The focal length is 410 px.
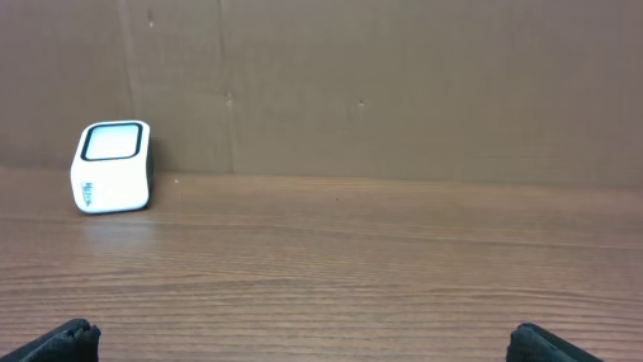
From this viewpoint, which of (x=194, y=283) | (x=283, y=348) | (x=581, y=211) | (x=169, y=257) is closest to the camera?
(x=283, y=348)

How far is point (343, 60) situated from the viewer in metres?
0.563

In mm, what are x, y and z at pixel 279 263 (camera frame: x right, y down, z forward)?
(-44, 87, 432)

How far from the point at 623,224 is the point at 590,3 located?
27.6 centimetres

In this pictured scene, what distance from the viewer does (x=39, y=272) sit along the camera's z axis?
409 millimetres

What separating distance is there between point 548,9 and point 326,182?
0.363 meters

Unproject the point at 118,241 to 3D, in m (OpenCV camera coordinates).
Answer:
(-0.233, 0.070, 0.463)

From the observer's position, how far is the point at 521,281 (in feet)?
1.346

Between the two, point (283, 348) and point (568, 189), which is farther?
point (568, 189)

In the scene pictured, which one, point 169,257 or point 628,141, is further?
point 628,141

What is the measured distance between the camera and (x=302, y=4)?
1.762 feet

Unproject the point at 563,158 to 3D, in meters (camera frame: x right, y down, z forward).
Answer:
(0.347, -0.033, 0.596)

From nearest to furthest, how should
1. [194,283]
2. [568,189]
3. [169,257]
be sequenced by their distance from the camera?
[194,283]
[169,257]
[568,189]

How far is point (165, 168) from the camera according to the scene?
65.4 cm

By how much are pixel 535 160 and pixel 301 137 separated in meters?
0.342

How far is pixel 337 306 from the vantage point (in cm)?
37.2

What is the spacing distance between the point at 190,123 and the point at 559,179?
555 millimetres

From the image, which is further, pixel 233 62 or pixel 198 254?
pixel 233 62

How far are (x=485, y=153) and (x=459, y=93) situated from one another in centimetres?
9.8

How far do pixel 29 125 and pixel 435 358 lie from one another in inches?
26.81

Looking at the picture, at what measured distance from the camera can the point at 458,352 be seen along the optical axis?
1.071 feet

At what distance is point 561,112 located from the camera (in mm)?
569

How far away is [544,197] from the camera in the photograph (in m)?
0.584
